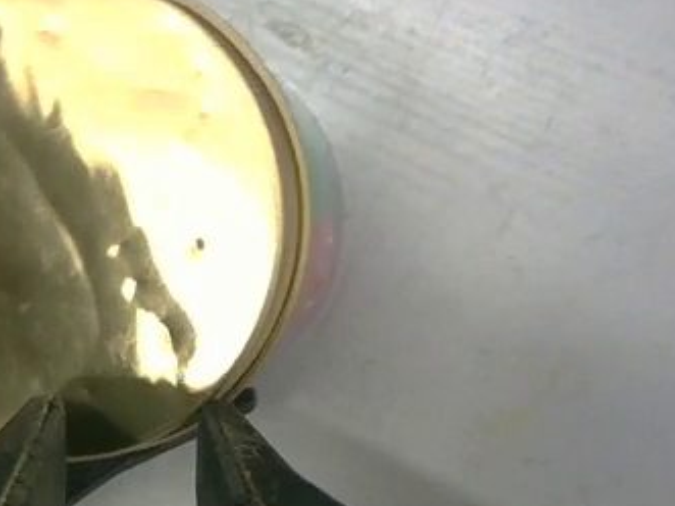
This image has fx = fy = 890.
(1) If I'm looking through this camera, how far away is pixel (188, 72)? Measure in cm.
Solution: Looks like 13.7 centimeters.
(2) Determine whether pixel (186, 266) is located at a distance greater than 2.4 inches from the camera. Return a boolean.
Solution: true
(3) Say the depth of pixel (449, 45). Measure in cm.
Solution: The depth is 19.9 centimeters.
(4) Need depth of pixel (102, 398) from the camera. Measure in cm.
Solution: The depth is 14.0 centimeters.
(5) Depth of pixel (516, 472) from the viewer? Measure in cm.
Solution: Depth: 19.9 centimeters.
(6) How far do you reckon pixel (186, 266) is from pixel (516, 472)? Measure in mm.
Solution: Roughly 98 millimeters.
